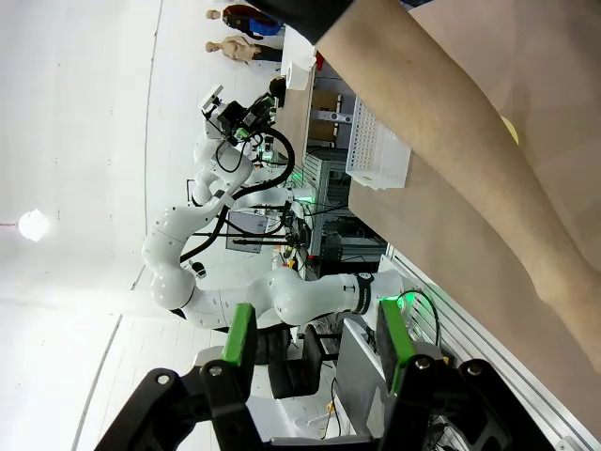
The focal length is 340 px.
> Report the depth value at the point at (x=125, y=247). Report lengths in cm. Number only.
492.4
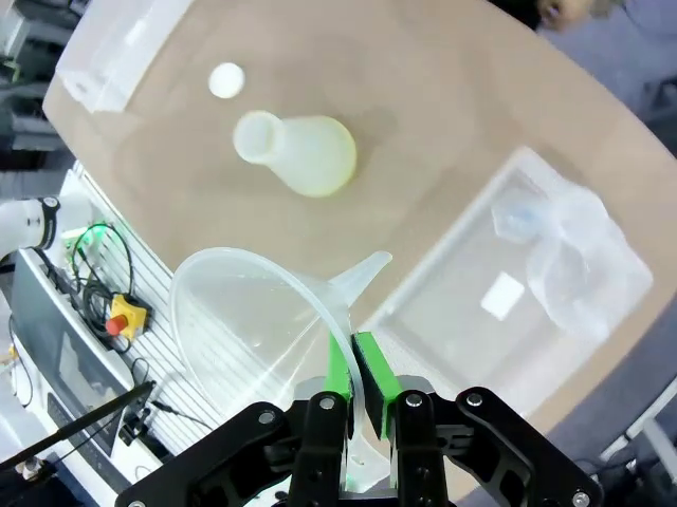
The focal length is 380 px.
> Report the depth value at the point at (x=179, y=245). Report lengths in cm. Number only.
57.5
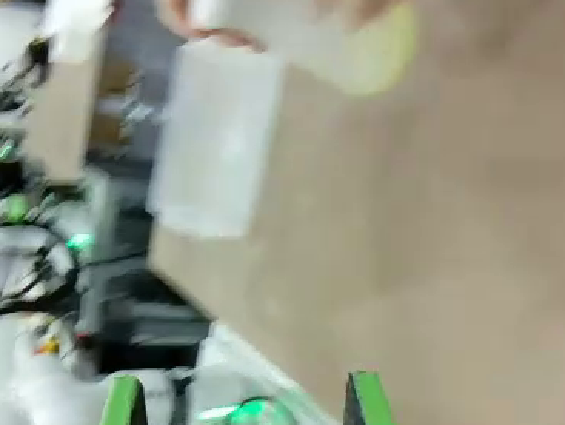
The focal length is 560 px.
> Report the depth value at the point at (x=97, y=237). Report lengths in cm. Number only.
191.4
